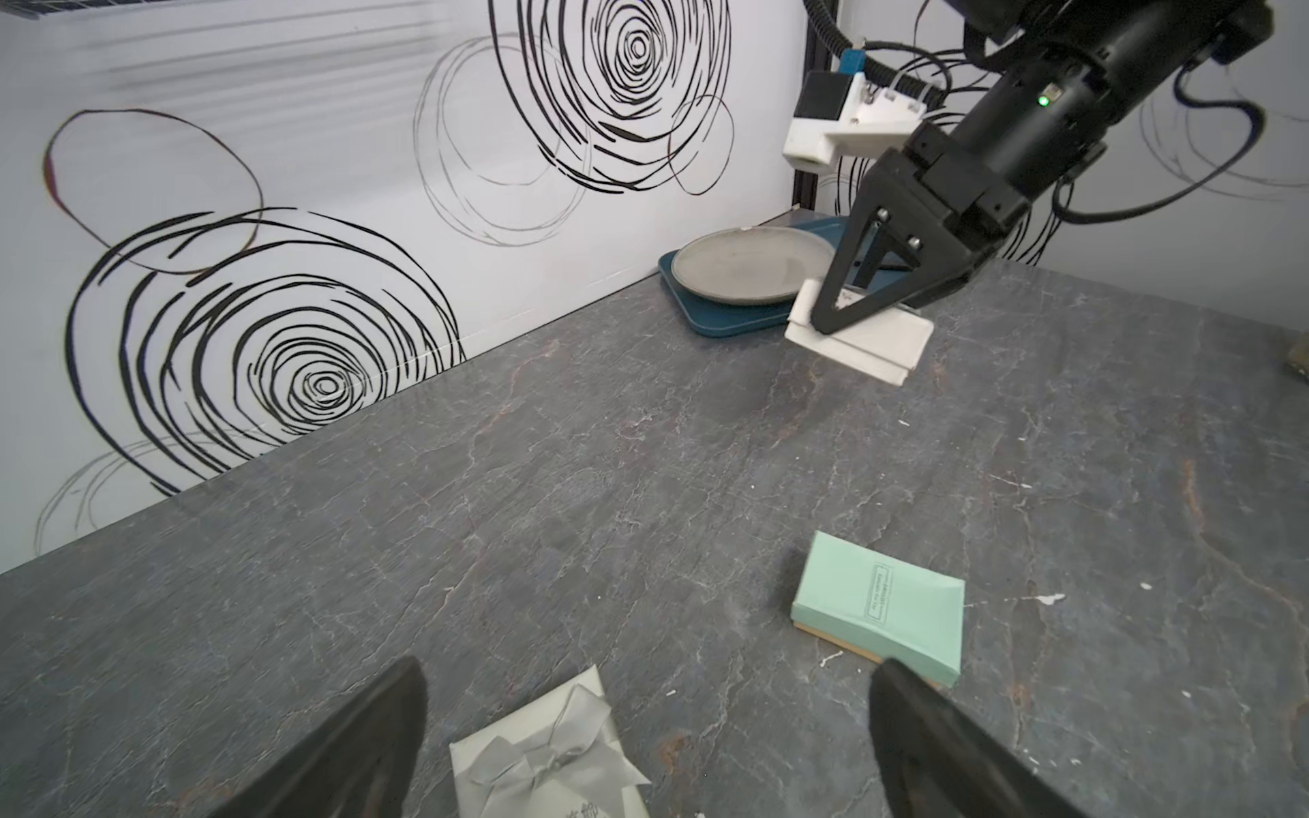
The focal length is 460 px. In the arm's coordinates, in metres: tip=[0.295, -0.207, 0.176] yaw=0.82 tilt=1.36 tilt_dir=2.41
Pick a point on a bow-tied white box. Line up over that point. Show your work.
Bow-tied white box: at (551, 759)
Going straight down, the gripper lands: below the image
Error right in the image ≈ -0.058 m
Error up in the image ≈ 0.024 m
Image right, in the arm's axes = (cos(yaw), sin(yaw)) = (cos(0.82), sin(0.82)) = (0.682, 0.731)
Image up, in the arm's axes = (-sin(yaw), cos(yaw)) = (-0.731, 0.682)
Move = error right × image right + error up × image up = -0.058 × (0.682, 0.731) + 0.024 × (-0.731, 0.682) = (-0.057, -0.026) m
New position = tip + move = (0.295, -0.207) + (-0.057, -0.026) = (0.238, -0.233) m
Length of the move = √((-0.057)² + (-0.026)²) = 0.063 m
Already lined up (within 0.02 m)? 0.063 ≥ 0.02, so no
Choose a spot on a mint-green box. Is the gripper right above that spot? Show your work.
Mint-green box: at (879, 610)
Going straight down, the gripper lands: below the image
Error right in the image ≈ 0.108 m
Error up in the image ≈ 0.085 m
Image right, in the arm's axes = (cos(yaw), sin(yaw)) = (cos(0.82), sin(0.82)) = (0.682, 0.731)
Image up, in the arm's axes = (-sin(yaw), cos(yaw)) = (-0.731, 0.682)
Move = error right × image right + error up × image up = 0.108 × (0.682, 0.731) + 0.085 × (-0.731, 0.682) = (0.012, 0.137) m
New position = tip + move = (0.295, -0.207) + (0.012, 0.137) = (0.307, -0.070) m
Length of the move = √(0.012² + 0.137²) = 0.138 m
Lined up (within 0.02 m)? 0.138 ≥ 0.02, so no
